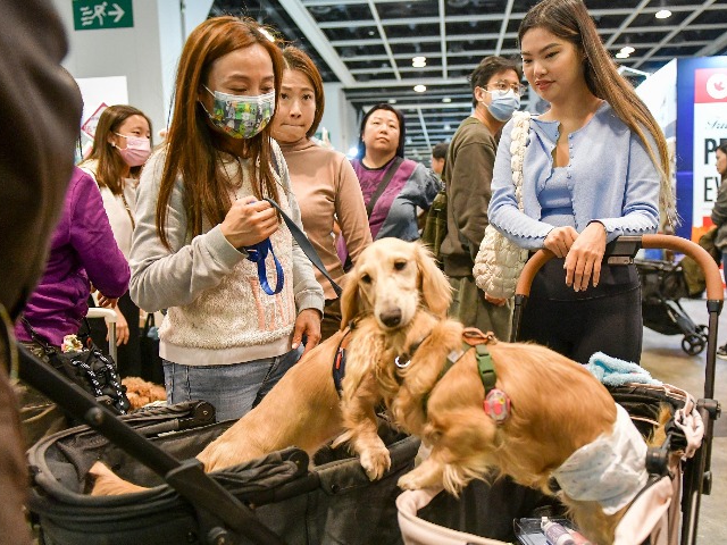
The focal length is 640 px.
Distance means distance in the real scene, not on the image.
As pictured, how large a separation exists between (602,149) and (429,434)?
0.87m

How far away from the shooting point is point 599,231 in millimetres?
1407

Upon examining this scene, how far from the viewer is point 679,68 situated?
28.6ft

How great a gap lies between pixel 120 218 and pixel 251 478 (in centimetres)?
261

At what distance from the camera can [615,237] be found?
143 centimetres

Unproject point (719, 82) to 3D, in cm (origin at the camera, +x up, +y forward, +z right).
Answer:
(259, 866, 484)

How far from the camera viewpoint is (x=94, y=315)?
2.65 m

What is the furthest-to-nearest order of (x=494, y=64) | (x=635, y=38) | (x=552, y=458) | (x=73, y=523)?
(x=635, y=38) > (x=494, y=64) > (x=552, y=458) > (x=73, y=523)

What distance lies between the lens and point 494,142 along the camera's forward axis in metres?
2.94

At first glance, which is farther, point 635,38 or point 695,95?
point 635,38

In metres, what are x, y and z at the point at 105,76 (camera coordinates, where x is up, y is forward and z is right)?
(1.51, 4.95, -1.99)

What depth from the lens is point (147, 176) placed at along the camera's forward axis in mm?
1443

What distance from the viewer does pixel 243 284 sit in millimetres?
1459

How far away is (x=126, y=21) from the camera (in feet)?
16.0

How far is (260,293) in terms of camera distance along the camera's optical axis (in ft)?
4.86

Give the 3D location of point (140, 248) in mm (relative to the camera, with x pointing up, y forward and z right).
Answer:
(53, 1407, -489)

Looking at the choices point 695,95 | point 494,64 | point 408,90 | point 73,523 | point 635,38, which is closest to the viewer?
point 73,523

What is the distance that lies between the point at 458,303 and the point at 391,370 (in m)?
1.86

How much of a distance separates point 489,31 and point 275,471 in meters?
10.5

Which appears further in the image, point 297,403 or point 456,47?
point 456,47

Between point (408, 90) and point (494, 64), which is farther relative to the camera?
point (408, 90)

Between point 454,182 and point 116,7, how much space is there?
342cm

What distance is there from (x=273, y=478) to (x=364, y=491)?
0.20 meters
